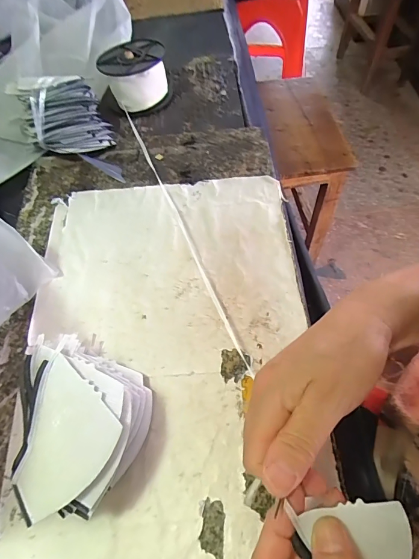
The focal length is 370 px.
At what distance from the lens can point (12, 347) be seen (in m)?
0.332

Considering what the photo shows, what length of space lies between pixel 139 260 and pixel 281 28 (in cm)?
129.1

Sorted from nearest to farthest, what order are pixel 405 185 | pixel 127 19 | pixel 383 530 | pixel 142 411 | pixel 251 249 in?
pixel 383 530, pixel 142 411, pixel 251 249, pixel 127 19, pixel 405 185

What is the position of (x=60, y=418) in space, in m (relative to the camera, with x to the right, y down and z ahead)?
(-0.096, 0.090, 0.235)

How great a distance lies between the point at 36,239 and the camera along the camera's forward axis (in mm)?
395

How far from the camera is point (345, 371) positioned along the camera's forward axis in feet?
0.675

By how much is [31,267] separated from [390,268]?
1185 mm

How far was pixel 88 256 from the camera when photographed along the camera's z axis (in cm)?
38.0

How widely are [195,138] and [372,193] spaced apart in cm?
115.8

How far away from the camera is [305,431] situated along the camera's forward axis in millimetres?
200

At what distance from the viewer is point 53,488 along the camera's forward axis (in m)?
0.220

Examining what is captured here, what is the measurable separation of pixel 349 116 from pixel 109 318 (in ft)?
5.609

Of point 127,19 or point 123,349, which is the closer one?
point 123,349

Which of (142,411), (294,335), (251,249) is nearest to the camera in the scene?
(142,411)

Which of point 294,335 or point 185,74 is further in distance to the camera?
point 185,74

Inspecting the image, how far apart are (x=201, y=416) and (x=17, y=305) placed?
0.671ft

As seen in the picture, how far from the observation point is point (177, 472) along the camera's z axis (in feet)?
0.898

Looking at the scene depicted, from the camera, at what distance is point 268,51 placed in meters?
1.738

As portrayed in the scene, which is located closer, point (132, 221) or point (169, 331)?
point (169, 331)

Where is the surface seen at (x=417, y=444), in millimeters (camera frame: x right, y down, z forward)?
(188, 149, 330)

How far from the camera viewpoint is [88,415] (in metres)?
0.237

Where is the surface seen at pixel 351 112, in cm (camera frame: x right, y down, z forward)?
(65.5, -76.6, 168.0)

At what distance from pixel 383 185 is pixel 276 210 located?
122.8cm
